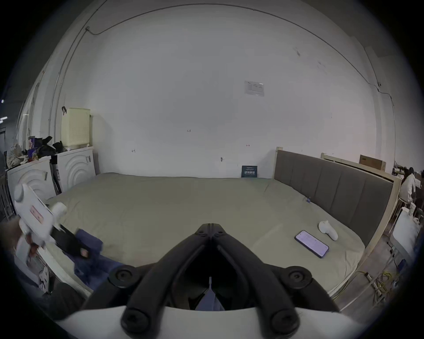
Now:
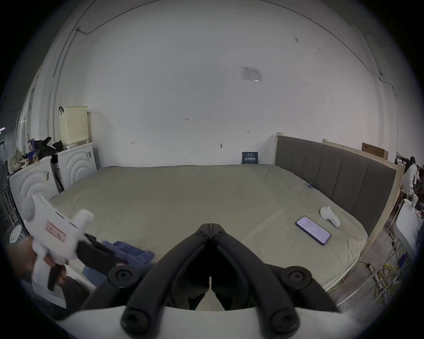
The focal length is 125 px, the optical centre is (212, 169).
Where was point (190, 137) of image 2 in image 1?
[191, 148]
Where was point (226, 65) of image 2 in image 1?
[229, 79]
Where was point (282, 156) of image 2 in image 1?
[282, 171]
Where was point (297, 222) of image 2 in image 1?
[296, 236]
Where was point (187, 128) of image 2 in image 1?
[188, 139]
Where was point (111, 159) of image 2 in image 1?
[110, 165]
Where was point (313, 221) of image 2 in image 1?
[312, 235]
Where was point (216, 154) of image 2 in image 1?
[216, 166]
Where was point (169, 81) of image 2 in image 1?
[173, 91]
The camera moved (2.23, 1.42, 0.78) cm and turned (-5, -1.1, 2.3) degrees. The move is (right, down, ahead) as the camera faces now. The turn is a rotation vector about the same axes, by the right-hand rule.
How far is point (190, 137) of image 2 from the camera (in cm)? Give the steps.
In image 1: (191, 148)
Lens distortion: small
Without the rotation = (191, 148) rotated by (5, 1.1, -2.3) degrees = (192, 138)
Parallax in x = 192 − 190 = 2 px, too small to triangulate
Depth by eye ≈ 121.9 cm
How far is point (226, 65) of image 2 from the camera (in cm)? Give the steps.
In image 1: (229, 79)
Lens distortion: too large to triangulate
Depth by eye ≈ 98.8 cm
